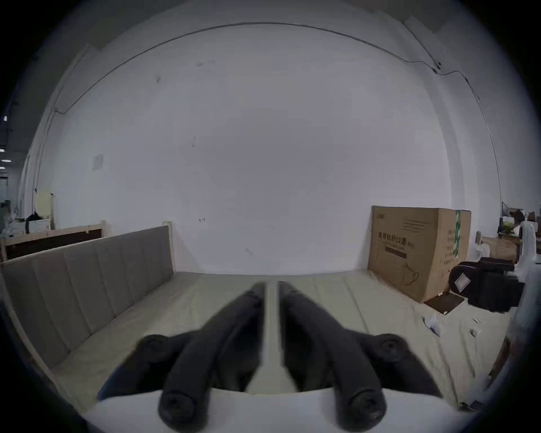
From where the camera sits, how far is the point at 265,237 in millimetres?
1074

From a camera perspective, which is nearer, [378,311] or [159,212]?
[378,311]

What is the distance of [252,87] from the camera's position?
99.0cm

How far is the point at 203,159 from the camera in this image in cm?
102.8

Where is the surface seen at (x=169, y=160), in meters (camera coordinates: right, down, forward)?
(-0.774, -0.436, 1.020)

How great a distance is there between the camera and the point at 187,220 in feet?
3.461

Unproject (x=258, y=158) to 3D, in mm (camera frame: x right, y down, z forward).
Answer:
(-82, -395, 1036)

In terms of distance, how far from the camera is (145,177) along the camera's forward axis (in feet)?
3.352

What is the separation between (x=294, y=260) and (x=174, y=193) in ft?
3.300

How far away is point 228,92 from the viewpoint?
99.0 centimetres

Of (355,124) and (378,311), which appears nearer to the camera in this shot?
(378,311)

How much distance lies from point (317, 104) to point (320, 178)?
60.7cm

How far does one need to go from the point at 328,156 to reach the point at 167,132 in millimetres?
1269

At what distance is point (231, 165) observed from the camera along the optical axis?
103.6 centimetres

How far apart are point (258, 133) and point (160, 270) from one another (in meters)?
1.137

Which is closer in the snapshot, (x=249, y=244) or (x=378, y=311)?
(x=378, y=311)

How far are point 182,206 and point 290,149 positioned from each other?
0.870 meters

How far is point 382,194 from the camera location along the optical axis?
1.068m

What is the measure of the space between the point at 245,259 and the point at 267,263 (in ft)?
0.512

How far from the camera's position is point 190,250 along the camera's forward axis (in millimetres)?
1070

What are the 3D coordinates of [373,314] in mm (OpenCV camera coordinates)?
(461, 437, 535)
